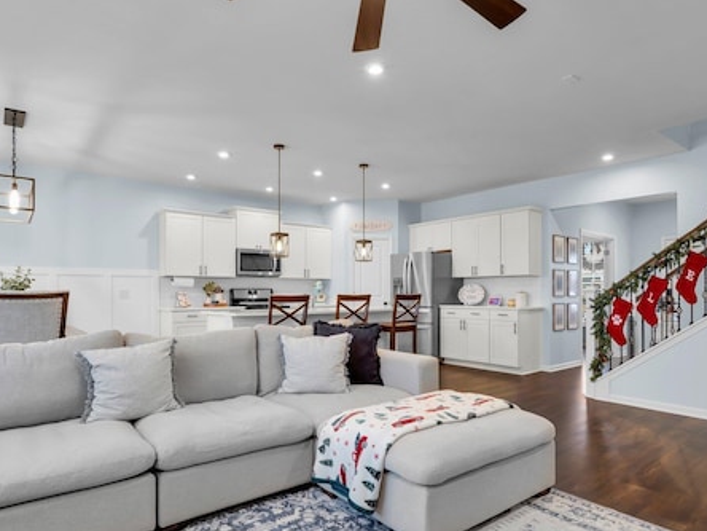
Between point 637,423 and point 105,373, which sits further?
point 637,423

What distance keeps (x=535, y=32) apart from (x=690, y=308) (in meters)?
3.50

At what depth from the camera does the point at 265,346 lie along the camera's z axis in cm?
320

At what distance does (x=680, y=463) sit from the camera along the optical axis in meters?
3.02

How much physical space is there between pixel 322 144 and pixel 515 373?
12.7 feet

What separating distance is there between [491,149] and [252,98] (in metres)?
2.62

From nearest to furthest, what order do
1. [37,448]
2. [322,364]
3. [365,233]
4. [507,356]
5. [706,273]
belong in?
[37,448], [322,364], [706,273], [507,356], [365,233]

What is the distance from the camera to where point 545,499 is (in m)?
2.49

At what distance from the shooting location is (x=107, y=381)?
245 cm

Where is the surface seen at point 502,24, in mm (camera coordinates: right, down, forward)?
(605, -972, 1968)

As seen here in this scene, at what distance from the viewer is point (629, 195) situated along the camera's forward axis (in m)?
5.61

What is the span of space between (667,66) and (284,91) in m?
2.68

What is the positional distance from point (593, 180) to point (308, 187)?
3754 millimetres

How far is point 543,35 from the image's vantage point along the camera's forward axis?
2.90 metres

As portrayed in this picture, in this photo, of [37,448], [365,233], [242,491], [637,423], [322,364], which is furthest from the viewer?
[365,233]

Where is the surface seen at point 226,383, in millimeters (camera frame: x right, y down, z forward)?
(-797, 745, 2951)

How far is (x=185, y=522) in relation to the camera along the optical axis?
2.22 meters

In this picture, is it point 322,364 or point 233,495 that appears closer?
point 233,495

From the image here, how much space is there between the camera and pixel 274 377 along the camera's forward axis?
3.16m

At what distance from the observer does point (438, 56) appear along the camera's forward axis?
10.3 feet

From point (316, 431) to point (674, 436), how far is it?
113 inches

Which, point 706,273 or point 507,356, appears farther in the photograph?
point 507,356

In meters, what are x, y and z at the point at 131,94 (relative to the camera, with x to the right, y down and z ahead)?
(-1.70, -1.30, 3.69)
